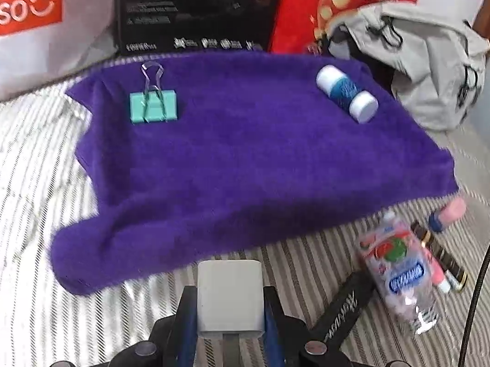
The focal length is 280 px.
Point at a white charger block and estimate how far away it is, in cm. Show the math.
Pixel: (229, 286)
Opposite edges: (230, 260), (230, 333)
Size in the image = 333 − 260 = 73 px
True size ≈ 2.8 cm
Depth = focal length × true size ÷ size in the image = 280 × 2.8 ÷ 73 = 10.7 cm
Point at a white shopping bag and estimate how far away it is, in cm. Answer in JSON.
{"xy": [52, 16], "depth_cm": 19.1}
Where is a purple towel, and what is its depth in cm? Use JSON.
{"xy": [260, 161], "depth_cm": 23.0}
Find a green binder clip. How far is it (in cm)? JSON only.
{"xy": [155, 103], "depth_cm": 23.4}
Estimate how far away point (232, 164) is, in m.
0.22
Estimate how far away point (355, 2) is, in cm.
27.2
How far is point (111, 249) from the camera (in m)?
0.14
